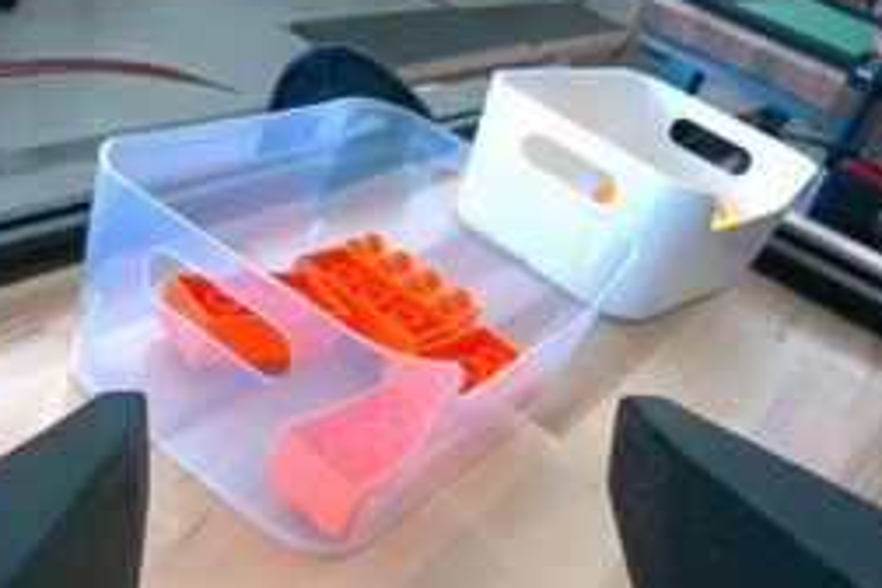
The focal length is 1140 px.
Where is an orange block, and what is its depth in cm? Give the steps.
Location: (334, 456)
Opposite edges: (307, 416), (383, 479)
Apparent size = √((383 - 307)² + (479 - 416)²) = 99 px
Physical size ≈ 2.9 cm
Distance from the camera = focal length · physical size / apparent size = 1140 · 2.9 / 99 = 33.4 cm
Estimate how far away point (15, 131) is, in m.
2.728
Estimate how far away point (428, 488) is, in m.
0.381
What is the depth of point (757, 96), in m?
1.644
